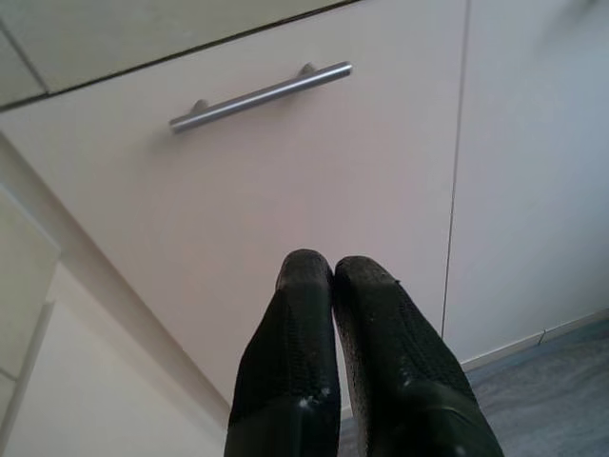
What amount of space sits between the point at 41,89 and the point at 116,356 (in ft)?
0.80

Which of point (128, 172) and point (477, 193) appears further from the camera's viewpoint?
point (477, 193)

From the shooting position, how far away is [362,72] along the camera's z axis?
1.079 ft

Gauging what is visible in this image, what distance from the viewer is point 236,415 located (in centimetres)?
6.2

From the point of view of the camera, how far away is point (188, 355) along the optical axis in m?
0.53

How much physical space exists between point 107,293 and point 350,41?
12.92 inches

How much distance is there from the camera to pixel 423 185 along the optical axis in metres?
0.44

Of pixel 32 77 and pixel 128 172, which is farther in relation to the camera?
pixel 128 172

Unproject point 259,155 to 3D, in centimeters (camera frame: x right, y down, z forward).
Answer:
(-4.2, -6.6, 34.8)

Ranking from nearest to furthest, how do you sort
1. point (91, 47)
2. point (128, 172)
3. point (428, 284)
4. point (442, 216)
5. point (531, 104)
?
point (91, 47) → point (128, 172) → point (531, 104) → point (442, 216) → point (428, 284)

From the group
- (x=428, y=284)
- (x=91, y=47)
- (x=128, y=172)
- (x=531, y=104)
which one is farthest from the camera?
(x=428, y=284)

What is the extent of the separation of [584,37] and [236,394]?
47.2 centimetres

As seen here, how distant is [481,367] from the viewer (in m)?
0.78

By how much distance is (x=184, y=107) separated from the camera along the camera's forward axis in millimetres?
302

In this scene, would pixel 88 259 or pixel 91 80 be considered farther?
pixel 88 259

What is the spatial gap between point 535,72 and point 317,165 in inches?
9.47

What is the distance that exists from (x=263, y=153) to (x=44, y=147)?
0.17m

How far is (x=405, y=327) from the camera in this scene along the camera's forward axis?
6.5 centimetres

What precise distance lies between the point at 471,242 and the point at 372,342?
522 mm

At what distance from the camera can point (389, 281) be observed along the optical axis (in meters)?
0.08

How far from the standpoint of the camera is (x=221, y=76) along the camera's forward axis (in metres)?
0.29

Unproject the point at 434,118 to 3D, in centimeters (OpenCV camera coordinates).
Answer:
(12.9, -11.1, 38.7)

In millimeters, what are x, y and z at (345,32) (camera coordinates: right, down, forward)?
(31, -155, 303)
